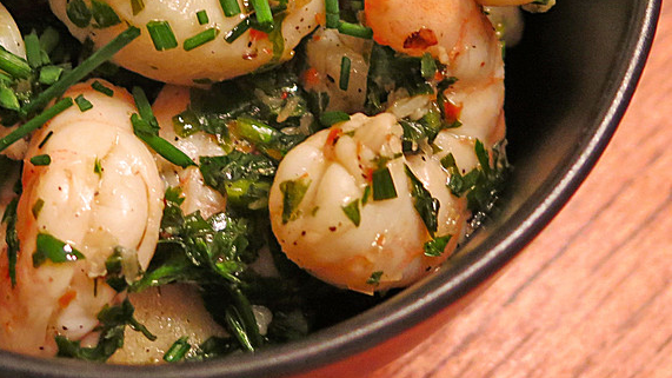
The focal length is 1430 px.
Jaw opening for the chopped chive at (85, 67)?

0.2 cm.

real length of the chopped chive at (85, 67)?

1.9 cm.

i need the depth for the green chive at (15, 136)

20.5 cm.

